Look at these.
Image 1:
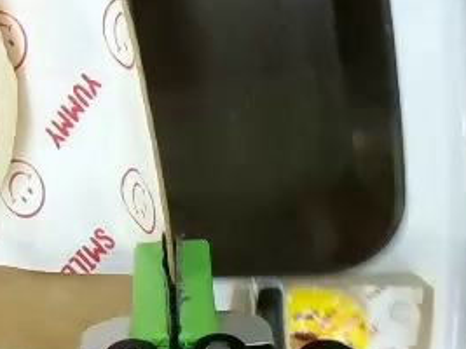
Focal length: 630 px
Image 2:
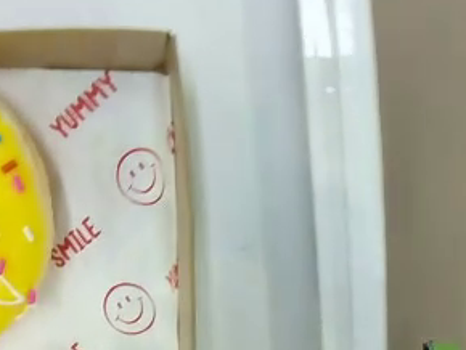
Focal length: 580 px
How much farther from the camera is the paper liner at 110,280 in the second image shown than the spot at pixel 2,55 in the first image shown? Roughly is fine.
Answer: 0.04m
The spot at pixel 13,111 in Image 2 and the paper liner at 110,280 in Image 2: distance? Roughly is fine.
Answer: 0.06m
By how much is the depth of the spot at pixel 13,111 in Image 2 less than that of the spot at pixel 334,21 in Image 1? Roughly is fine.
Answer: 0.03m
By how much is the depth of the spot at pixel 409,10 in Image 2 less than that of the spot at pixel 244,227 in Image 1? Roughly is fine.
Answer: 0.08m
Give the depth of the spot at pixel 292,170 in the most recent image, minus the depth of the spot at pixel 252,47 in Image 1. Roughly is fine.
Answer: -0.05m
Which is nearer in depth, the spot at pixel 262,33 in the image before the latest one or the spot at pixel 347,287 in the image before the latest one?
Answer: The spot at pixel 262,33 in the image before the latest one
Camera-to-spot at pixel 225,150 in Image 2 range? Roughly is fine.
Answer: 0.17m
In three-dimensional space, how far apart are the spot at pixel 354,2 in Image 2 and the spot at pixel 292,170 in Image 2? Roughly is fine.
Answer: 0.05m
